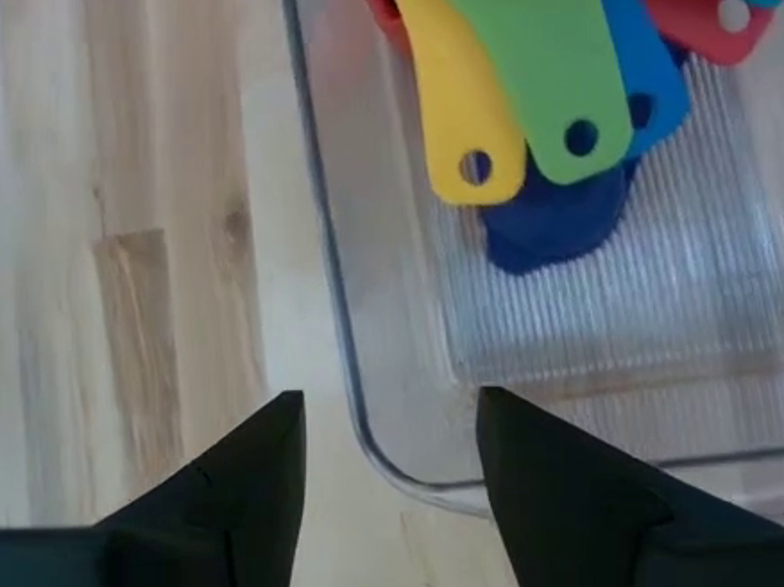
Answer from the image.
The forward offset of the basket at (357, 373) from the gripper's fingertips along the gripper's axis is 12.5 centimetres.
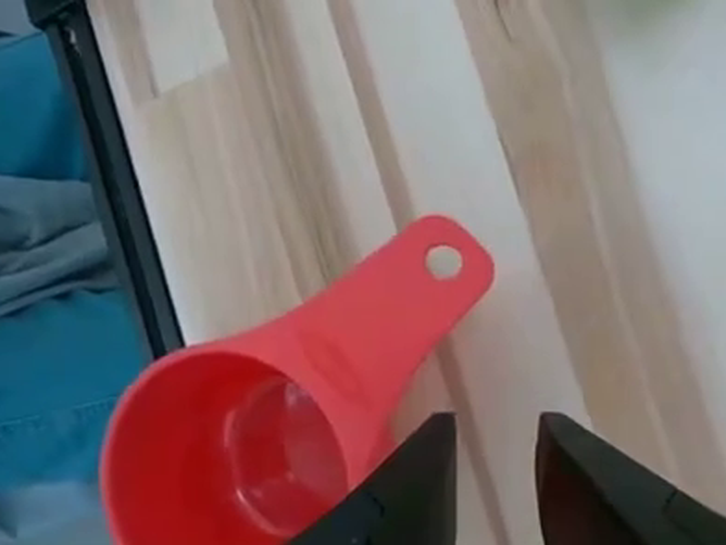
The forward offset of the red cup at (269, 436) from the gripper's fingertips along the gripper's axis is 9.7 centimetres.
